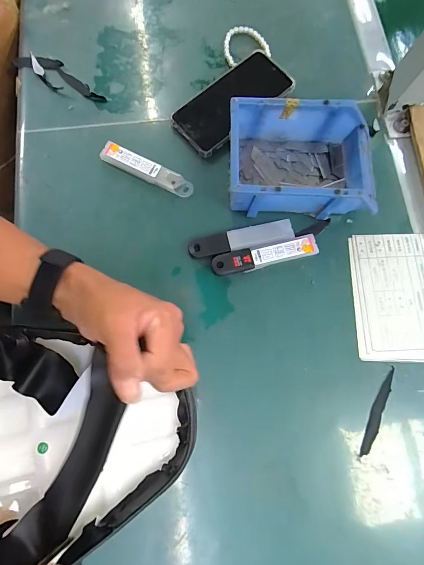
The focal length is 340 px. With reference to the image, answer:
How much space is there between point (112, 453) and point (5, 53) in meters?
0.555

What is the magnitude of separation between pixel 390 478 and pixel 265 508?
0.136m

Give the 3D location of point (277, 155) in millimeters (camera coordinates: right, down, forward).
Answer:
(84, -164, 437)

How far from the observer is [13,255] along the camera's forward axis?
0.268 m

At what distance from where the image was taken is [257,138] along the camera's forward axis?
43.7 cm

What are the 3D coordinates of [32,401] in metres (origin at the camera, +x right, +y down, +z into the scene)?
(-0.176, 0.116, 0.333)

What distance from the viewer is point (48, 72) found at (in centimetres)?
44.7

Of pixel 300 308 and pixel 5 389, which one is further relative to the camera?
pixel 300 308

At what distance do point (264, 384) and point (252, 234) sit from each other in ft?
0.568

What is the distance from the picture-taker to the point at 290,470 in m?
0.391

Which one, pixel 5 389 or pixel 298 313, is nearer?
pixel 5 389

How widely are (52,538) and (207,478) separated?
156 millimetres

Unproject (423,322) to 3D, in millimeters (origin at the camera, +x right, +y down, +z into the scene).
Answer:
(247, 45, 424)

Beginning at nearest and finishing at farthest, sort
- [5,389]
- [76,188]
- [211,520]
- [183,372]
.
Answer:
[183,372]
[5,389]
[211,520]
[76,188]

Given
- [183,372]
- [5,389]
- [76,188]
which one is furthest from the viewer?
[76,188]

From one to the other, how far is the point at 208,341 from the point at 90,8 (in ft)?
1.683

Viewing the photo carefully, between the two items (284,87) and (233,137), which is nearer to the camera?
(233,137)

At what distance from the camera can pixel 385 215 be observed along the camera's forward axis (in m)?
0.449

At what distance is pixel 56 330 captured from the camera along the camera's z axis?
317mm

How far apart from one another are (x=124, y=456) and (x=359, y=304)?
305 mm

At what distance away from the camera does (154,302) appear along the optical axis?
262mm

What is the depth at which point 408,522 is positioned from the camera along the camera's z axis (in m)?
0.384

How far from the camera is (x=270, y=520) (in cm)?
37.8
